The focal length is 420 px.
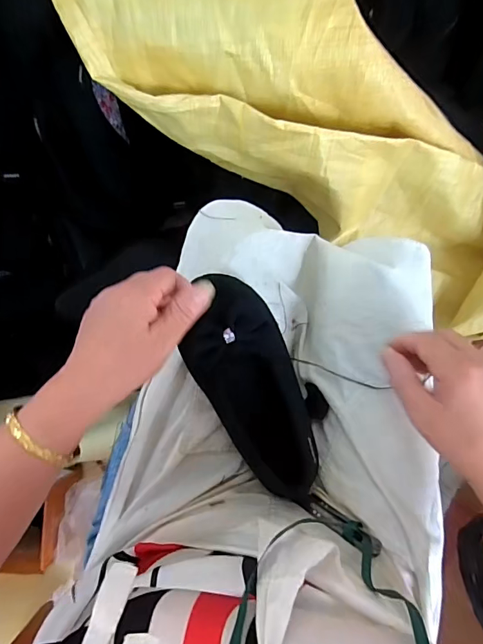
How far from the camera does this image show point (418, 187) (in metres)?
0.652

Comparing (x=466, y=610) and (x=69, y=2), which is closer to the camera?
(x=69, y=2)

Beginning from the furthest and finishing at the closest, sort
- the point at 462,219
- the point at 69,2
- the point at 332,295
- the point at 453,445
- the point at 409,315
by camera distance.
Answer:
1. the point at 462,219
2. the point at 69,2
3. the point at 332,295
4. the point at 409,315
5. the point at 453,445

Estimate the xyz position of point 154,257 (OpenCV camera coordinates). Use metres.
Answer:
(-0.164, -0.121, 0.796)

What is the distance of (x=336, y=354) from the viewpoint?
437 mm

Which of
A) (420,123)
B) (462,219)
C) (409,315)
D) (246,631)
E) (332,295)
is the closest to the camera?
(246,631)

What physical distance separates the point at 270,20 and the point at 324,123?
0.151 metres

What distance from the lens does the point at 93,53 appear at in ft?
1.831

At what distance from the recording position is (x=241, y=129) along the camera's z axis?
1.869 ft

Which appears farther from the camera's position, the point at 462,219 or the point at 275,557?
the point at 462,219

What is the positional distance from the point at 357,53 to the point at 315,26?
0.201 ft

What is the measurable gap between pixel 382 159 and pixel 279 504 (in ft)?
1.608

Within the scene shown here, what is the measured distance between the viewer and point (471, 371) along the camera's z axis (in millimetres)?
315

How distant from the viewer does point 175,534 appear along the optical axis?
0.401 metres

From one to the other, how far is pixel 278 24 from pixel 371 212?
0.308 m

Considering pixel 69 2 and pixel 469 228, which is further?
pixel 469 228

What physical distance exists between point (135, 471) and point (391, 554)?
0.259 metres

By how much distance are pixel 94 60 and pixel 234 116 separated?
199 millimetres

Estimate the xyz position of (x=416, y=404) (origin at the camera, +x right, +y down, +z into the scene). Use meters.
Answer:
(0.140, 0.066, 0.338)

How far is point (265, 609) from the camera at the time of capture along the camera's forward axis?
242 millimetres

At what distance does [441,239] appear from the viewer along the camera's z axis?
720 millimetres

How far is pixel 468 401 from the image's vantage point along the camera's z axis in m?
0.309

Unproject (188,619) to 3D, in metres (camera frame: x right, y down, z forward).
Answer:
(-0.029, 0.163, 0.232)
